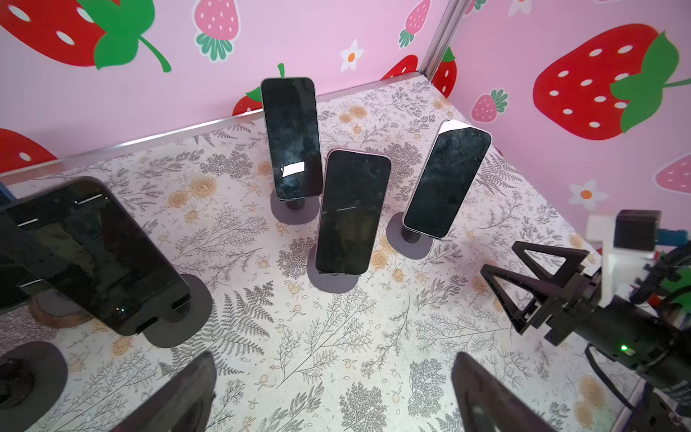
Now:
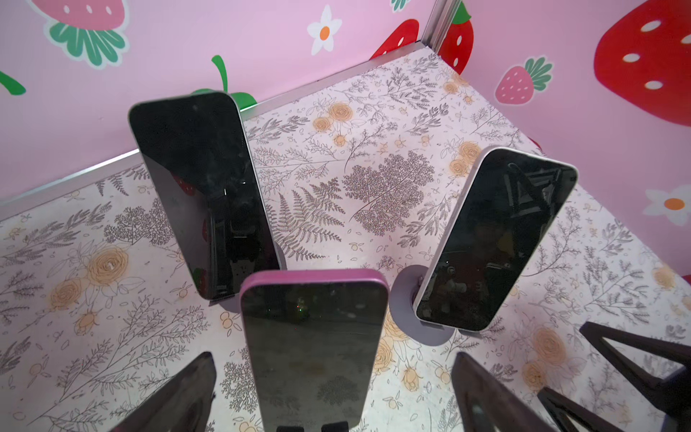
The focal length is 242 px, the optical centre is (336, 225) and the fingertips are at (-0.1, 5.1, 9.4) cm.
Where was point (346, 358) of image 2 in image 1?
[368, 214]
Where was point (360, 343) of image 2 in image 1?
[376, 197]
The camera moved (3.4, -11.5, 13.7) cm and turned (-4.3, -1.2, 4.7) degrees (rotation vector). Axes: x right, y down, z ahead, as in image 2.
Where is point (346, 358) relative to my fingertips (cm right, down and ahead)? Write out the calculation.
Same point in image 1: (368, 214)
Lens distortion: small
With the camera's turn undone = (368, 214) rotated by (4.3, 1.2, -4.7) degrees = (372, 193)
Disparity in y = 193 - 358 = -165 px
Pixels from centre = 193 - 225 = -32 px
Depth = (focal length * move down - pixels from centre * move ahead) / disparity = (242 * (-11.5) - (-32) * 13.7) / (-165) = (-2783 - (-438.4)) / (-165) = -2344.6 / (-165) = 14.2 cm
Right of the camera ≈ 0.6 cm
Down from the camera ≈ 7.2 cm
Offset = (right, down, depth) - fingertips = (0.6, 7.2, 14.2) - (-0.1, 5.1, 9.4) = (0.7, 2.1, 4.8) cm
Would closing now pinch that exact spot? no
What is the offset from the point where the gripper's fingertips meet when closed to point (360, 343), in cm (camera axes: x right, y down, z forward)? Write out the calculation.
Same point in image 1: (376, 197)
Lens distortion: small
With the camera's turn undone = (376, 197) rotated by (4.3, 1.2, -4.7) degrees = (379, 175)
Disparity in y = 175 - 343 = -168 px
Pixels from centre = 175 - 225 = -50 px
Depth = (focal length * move down - pixels from centre * move ahead) / disparity = (242 * (-11.5) - (-50) * 13.7) / (-168) = (-2783 - (-685)) / (-168) = -2098 / (-168) = 12.5 cm
Right of the camera ≈ 1.3 cm
Down from the camera ≈ 5.7 cm
Offset = (right, down, depth) - fingertips = (1.3, 5.7, 12.5) - (-0.1, 5.1, 9.4) = (1.4, 0.6, 3.1) cm
Would closing now pinch that exact spot? no
